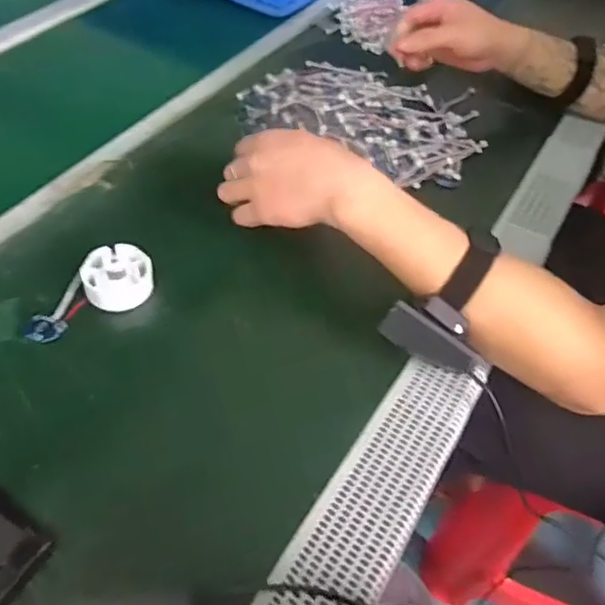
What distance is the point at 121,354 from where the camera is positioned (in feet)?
1.61

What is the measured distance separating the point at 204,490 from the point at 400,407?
0.21 m

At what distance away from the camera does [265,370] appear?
0.57 m

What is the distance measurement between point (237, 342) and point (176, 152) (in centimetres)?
20.4

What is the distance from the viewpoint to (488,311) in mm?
404

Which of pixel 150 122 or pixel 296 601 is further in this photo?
pixel 150 122

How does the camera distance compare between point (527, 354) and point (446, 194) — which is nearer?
point (527, 354)

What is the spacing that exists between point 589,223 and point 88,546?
1.994 feet

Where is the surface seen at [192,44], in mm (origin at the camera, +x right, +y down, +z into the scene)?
(-213, -500, 1051)

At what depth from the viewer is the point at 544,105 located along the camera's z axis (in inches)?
25.88

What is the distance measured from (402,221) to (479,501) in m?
0.64

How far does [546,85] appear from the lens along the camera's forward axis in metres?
0.61

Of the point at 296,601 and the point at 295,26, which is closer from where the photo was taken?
the point at 296,601

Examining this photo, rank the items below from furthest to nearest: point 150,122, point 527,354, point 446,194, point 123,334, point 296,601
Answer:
1. point 150,122
2. point 446,194
3. point 123,334
4. point 527,354
5. point 296,601

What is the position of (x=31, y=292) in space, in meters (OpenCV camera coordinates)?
(-0.229, -0.009, 0.481)

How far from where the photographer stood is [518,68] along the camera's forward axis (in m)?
0.60

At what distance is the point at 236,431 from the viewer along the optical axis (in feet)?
1.82

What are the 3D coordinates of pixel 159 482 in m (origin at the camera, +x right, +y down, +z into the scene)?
(-0.122, 0.152, 0.500)

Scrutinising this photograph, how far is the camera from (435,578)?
1.03 m

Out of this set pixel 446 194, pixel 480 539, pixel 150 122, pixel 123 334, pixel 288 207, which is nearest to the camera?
pixel 288 207

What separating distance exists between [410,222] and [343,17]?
1.613 feet

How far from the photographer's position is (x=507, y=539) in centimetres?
87.6

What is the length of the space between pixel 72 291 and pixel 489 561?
746 millimetres
